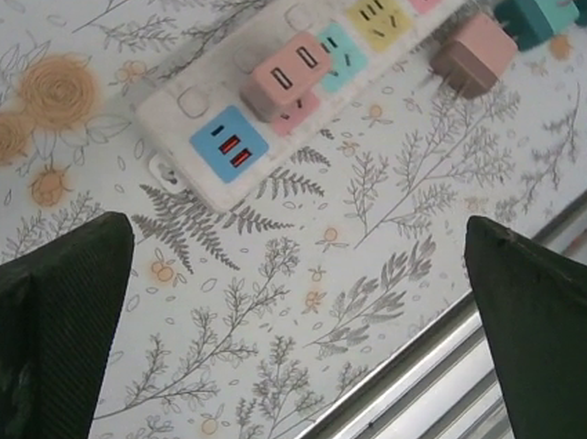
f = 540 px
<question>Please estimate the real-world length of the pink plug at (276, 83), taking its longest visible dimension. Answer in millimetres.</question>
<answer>about 51 mm</answer>
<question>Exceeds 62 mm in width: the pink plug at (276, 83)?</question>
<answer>nope</answer>
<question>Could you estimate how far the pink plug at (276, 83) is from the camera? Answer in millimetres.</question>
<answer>about 274 mm</answer>
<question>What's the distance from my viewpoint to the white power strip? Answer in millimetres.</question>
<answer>about 341 mm</answer>
